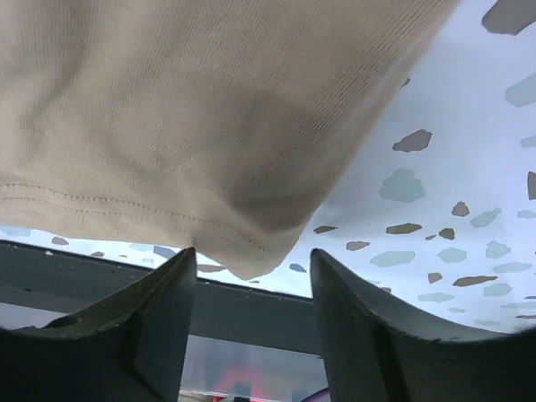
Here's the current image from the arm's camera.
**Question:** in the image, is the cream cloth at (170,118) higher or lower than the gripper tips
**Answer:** Higher

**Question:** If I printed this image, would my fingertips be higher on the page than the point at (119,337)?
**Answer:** Yes

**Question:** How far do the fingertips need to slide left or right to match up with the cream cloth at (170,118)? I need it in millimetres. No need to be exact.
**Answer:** Left by 23 mm

